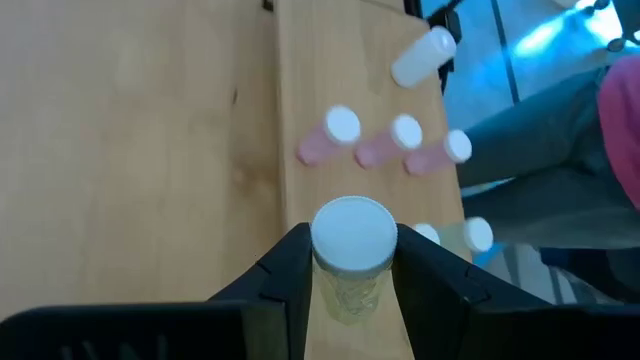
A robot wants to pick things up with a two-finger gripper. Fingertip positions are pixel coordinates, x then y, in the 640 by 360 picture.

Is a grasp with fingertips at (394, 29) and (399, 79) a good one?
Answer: No

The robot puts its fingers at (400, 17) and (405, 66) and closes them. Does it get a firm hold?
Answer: No

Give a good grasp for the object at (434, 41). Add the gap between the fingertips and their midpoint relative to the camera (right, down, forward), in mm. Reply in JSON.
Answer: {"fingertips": [[405, 37], [438, 80]], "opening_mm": 54, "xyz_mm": [100, -124, 323]}

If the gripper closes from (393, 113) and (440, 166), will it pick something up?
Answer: No

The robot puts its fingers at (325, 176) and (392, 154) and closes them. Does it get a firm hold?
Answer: No

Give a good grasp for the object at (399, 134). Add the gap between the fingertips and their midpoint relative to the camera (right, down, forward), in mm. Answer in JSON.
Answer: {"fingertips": [[370, 120], [399, 170]], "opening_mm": 49, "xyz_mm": [52, -31, 273]}

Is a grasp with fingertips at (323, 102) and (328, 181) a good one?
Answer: Yes

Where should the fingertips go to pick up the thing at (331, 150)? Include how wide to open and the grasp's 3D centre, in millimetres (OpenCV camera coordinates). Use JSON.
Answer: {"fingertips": [[304, 115], [344, 165]], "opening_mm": 49, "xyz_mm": [1, -32, 248]}

